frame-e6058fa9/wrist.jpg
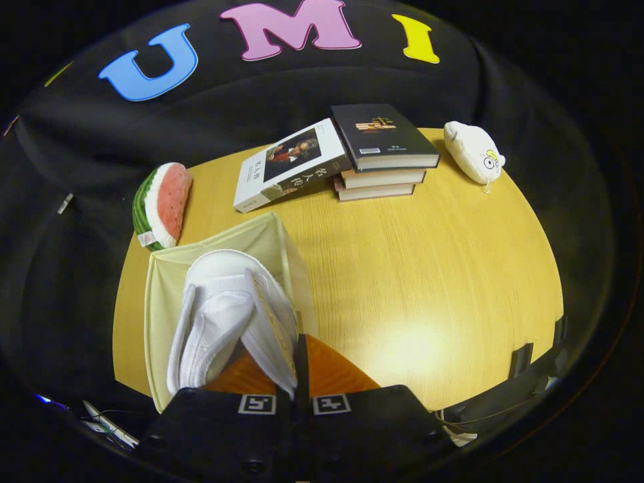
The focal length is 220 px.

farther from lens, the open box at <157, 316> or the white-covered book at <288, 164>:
white-covered book
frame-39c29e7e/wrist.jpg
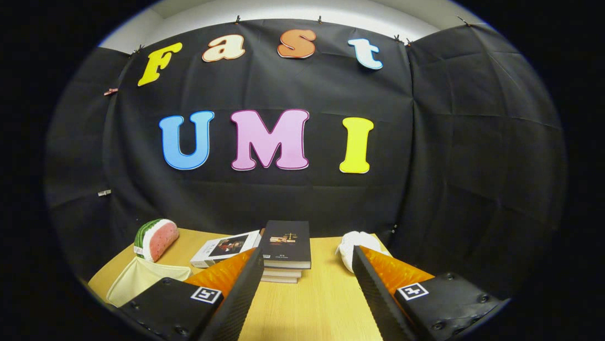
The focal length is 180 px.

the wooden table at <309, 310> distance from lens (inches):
13.2
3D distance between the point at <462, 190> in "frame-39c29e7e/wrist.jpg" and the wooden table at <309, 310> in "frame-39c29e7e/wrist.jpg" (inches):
31.4
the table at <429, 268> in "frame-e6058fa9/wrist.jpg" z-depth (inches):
13.9
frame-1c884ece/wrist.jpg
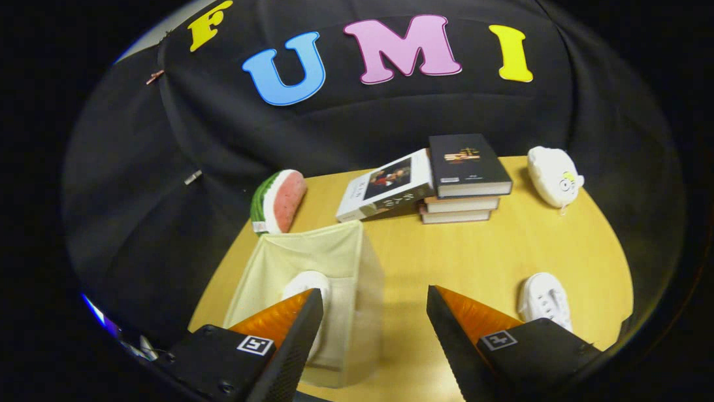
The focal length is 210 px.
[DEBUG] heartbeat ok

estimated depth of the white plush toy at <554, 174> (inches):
13.7
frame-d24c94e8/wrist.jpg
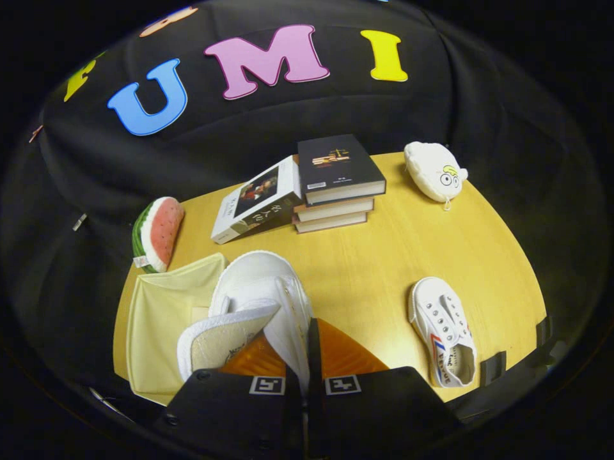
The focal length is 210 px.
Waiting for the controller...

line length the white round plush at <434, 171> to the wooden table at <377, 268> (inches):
11.7
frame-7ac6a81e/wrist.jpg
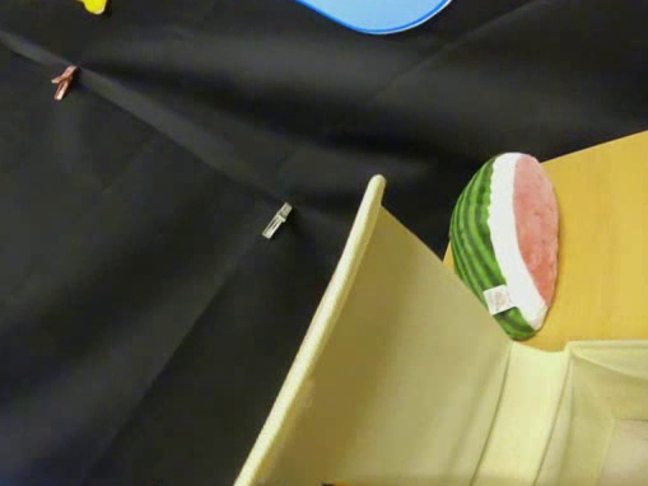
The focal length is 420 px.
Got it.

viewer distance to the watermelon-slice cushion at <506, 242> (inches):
18.5
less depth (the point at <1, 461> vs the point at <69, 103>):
point at <1, 461>
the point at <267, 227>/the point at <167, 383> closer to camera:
point at <167, 383>
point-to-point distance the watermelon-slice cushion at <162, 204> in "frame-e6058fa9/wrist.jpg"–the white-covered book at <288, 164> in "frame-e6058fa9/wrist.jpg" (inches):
11.8
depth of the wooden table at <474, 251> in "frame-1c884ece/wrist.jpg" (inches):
15.1
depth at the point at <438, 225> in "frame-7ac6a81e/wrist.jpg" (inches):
36.2
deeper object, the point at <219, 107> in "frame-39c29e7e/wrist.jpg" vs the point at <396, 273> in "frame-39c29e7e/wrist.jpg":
point at <219, 107> in "frame-39c29e7e/wrist.jpg"
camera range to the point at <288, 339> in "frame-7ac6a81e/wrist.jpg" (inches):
39.2
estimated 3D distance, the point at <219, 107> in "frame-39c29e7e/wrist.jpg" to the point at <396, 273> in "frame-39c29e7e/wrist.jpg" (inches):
34.7
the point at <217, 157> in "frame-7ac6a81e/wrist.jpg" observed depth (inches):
40.2
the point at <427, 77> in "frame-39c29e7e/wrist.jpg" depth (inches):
27.5
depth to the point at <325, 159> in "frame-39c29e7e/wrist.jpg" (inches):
32.6
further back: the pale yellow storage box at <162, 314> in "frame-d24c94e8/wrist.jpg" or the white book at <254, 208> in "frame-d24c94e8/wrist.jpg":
white book
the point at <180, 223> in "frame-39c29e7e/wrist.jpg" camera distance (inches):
30.3
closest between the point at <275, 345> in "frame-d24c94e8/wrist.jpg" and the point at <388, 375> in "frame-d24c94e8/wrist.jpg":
point at <388, 375> in "frame-d24c94e8/wrist.jpg"
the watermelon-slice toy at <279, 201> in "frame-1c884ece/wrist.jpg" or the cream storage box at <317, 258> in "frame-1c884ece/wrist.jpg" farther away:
watermelon-slice toy
